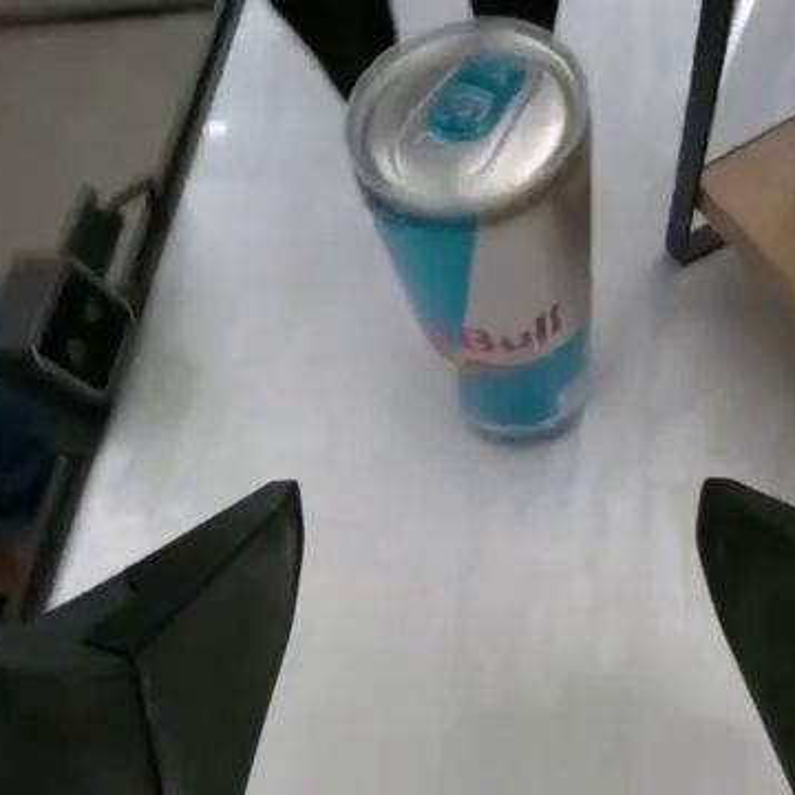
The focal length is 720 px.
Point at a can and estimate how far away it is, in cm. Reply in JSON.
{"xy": [471, 111], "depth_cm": 15.2}
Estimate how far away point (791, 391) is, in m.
0.247
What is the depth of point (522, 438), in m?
0.258
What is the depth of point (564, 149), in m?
0.147
